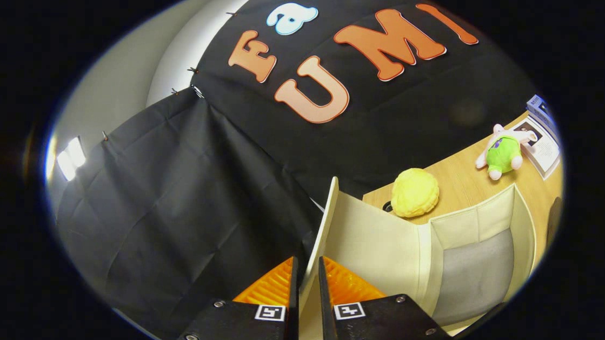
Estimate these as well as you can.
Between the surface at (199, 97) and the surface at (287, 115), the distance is 69.8 cm.
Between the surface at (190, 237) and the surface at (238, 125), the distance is 75.9 cm.
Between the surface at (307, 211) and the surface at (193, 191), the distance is 60.7 cm.
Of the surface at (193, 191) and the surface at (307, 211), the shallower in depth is the surface at (193, 191).
